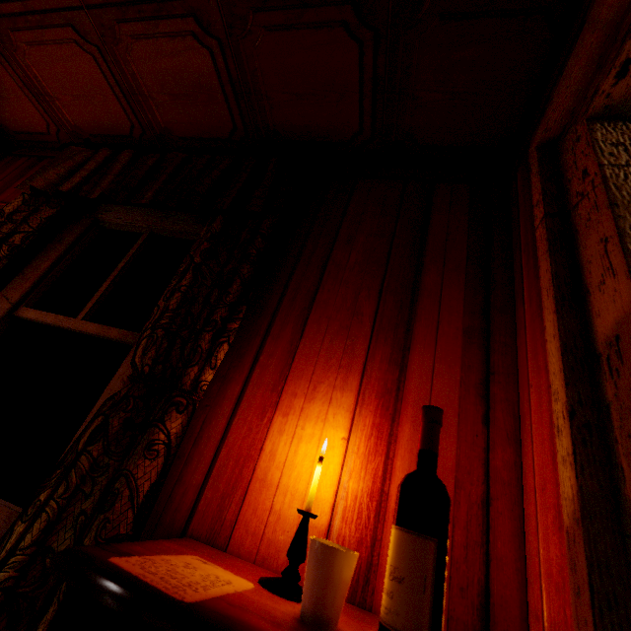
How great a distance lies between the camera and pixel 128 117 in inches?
88.7

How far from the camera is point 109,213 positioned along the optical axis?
2043mm

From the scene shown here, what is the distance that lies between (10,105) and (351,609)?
12.6ft

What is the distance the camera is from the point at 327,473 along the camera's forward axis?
108cm

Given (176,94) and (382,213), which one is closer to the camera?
(382,213)

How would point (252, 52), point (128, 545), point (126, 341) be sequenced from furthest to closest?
point (252, 52) > point (126, 341) > point (128, 545)

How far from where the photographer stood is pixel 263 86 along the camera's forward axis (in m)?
1.82

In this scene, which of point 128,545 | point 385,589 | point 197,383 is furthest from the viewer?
point 197,383

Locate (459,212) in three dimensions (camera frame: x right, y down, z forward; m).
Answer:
(0.78, -0.55, 1.70)

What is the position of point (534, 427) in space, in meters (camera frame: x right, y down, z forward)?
(0.69, 0.35, 0.99)

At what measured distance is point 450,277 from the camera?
4.83ft

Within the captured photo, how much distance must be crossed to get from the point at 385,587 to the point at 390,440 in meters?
0.54

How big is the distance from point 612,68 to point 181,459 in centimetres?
173

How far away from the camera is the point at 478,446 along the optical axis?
107 centimetres

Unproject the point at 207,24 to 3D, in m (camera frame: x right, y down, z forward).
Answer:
(-0.56, -1.52, 1.64)

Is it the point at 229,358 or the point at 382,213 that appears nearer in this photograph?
the point at 229,358

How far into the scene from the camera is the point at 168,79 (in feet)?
6.37

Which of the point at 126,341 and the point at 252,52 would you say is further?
the point at 252,52

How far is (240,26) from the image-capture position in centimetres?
161

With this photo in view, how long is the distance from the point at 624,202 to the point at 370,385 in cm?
89

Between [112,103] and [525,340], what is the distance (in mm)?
2878

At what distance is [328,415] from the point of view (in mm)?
1192

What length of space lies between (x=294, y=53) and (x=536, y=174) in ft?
4.50
